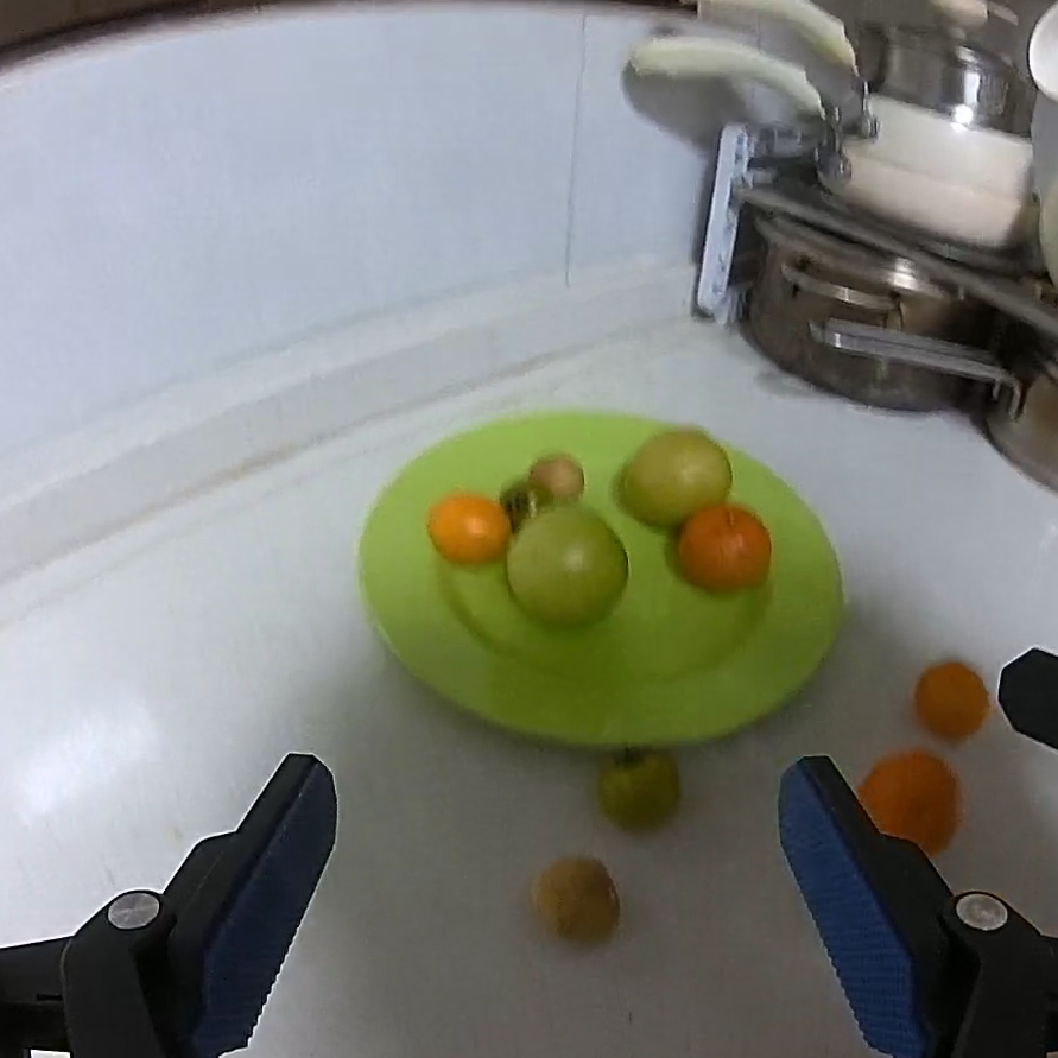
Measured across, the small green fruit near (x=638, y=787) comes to 3.0 cm.
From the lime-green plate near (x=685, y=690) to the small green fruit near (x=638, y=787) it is 5.6 cm.
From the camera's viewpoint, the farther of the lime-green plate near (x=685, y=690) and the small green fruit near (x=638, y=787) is the lime-green plate.
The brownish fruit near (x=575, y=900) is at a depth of 20.8 cm.
